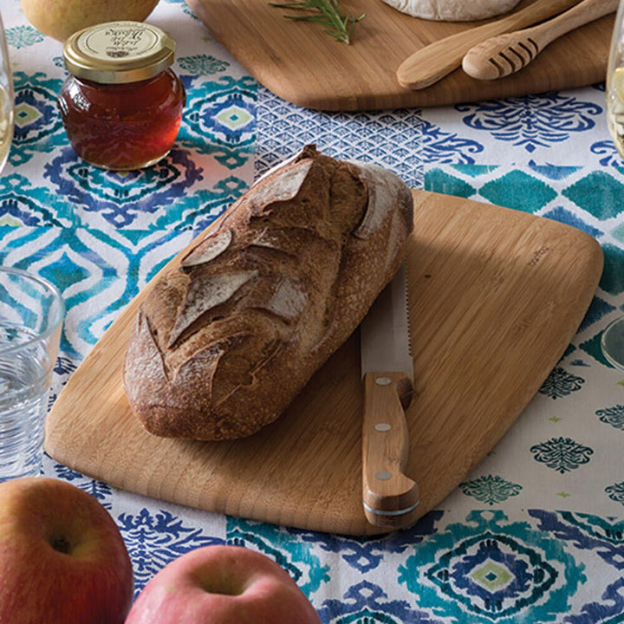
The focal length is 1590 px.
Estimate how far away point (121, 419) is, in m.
0.913
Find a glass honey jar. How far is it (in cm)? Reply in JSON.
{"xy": [120, 94], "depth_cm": 109.3}
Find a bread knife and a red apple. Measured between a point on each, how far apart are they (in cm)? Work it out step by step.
Bread knife: at (388, 408), depth ≈ 88.0 cm
Red apple: at (223, 591), depth ≈ 68.4 cm
Difference in the image plane ≈ 10.5 cm
Depth difference = 88.0 - 68.4 = 19.6 cm
Total distance = √(difference in the image plane² + depth difference²) = √(10.5² + 19.6²) = 22.2 cm
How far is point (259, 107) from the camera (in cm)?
122.9
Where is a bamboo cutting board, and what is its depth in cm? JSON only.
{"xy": [315, 446], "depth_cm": 89.0}
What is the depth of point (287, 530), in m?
0.859
